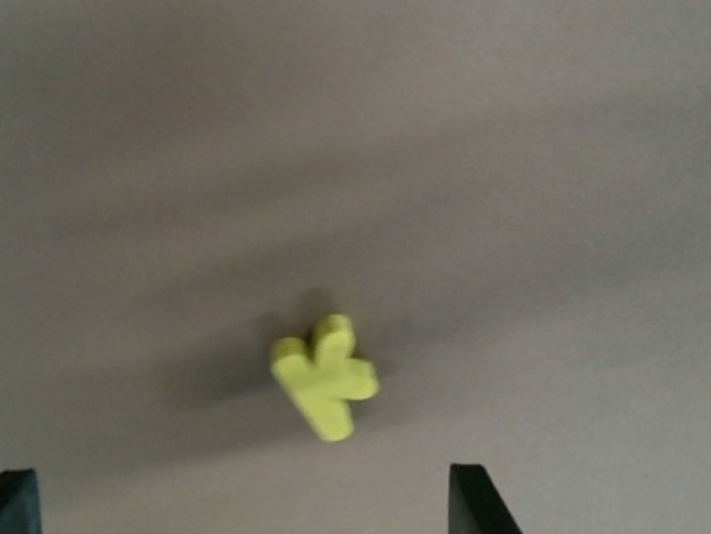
Operator: In the actual world, the spot at [138, 88] is how far from the spot at [145, 113]?
Robot: 0.6 centimetres
Operator: Given the spot at [295, 274] and the spot at [118, 504], return the one closer to the camera.
Robot: the spot at [295, 274]
Operator: What's the spatial distance between the spot at [118, 504] and the spot at [531, 245]?
Robot: 13.8 centimetres
Operator: whether the spot at [145, 113] is farther from the viewer than the spot at [190, 440]
Robot: no
Operator: Compute the depth of the spot at [531, 245] in camera coordinates.
Robot: 18.0 centimetres
Operator: 30 centimetres — is the spot at [138, 88] closer than that to the camera?
Robot: yes
